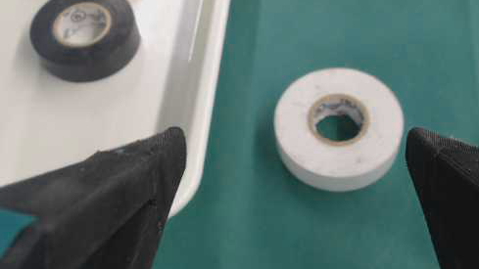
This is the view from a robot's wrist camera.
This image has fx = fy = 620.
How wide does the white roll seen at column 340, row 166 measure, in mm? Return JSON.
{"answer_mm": 75}
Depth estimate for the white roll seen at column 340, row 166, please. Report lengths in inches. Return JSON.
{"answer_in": 14.0}
